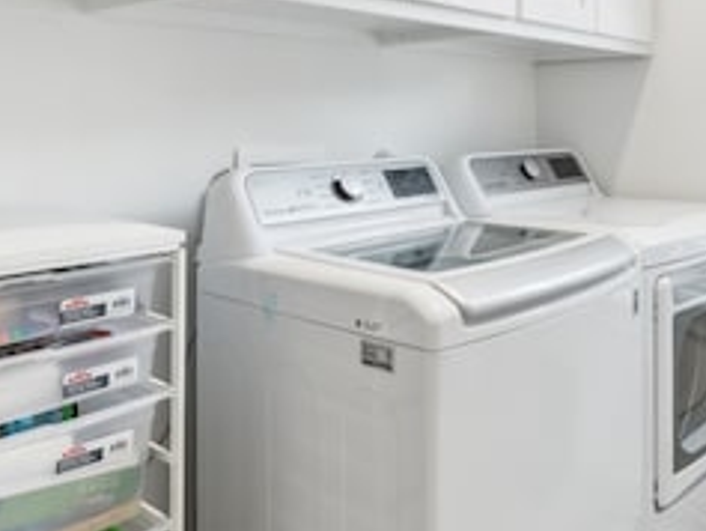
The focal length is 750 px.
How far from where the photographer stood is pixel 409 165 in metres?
1.93

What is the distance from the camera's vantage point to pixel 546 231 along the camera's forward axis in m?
1.73

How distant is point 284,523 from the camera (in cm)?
148

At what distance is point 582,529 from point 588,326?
0.37m

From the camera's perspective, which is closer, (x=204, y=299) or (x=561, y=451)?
(x=561, y=451)

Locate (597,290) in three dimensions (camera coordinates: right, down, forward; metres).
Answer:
(0.48, 0.05, 1.42)

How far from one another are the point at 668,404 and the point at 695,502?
342 mm

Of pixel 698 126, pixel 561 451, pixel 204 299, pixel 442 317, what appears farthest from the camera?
pixel 698 126

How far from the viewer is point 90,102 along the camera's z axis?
1592 millimetres

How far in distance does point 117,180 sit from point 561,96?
157cm

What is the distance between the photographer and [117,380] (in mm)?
1233

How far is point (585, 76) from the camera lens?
2461 millimetres

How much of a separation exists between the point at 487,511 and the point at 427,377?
264 mm

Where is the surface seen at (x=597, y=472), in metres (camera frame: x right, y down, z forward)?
(0.48, 0.39, 1.47)

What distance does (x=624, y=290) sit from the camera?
150cm

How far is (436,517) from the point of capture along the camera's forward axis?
1196 millimetres

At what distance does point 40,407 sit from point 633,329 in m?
1.07

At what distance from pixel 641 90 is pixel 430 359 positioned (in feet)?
5.25

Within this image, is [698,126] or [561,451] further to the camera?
[698,126]

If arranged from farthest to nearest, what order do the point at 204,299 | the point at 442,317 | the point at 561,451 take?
the point at 204,299 > the point at 561,451 > the point at 442,317

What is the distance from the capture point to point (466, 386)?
119cm

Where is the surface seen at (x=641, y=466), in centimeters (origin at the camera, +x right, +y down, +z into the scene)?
(64, 43, 164)

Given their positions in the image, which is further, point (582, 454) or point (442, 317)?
point (582, 454)
